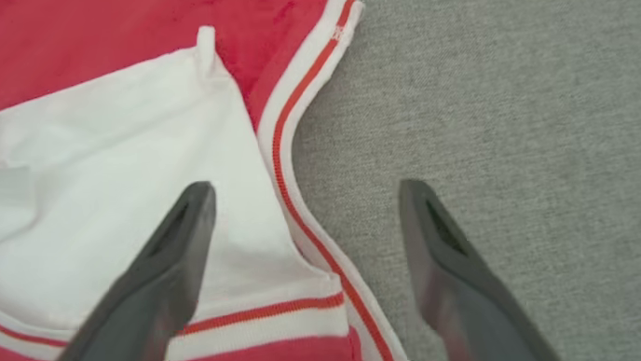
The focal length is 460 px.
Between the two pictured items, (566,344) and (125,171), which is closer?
(566,344)

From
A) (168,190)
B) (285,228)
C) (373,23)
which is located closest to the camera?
(285,228)

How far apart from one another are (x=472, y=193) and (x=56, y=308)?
6.23 inches

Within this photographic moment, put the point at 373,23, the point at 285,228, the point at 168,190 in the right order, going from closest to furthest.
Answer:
1. the point at 285,228
2. the point at 168,190
3. the point at 373,23

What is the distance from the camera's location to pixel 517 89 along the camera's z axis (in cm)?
17.9

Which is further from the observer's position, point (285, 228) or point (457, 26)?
point (457, 26)

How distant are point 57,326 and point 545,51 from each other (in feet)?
0.696

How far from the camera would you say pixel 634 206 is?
0.165m

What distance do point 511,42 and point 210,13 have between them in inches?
4.94

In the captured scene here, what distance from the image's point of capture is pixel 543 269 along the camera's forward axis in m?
0.162

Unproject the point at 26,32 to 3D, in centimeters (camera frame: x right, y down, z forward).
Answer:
(-14.1, -7.1, 20.6)

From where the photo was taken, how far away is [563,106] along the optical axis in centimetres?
17.6

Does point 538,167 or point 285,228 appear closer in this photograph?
point 285,228

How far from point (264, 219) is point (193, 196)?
0.181 ft

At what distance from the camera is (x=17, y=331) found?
6.46 inches

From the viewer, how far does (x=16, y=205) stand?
173 millimetres

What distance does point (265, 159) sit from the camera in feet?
0.524

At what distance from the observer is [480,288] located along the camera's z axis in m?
0.078

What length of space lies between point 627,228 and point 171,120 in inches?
6.69

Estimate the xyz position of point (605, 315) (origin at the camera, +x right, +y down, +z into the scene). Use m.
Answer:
(0.093, 0.044, 0.158)

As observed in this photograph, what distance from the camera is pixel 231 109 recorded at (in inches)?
6.68

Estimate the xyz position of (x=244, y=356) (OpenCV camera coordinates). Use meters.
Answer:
(-0.026, 0.059, 0.156)

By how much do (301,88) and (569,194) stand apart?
0.102 metres
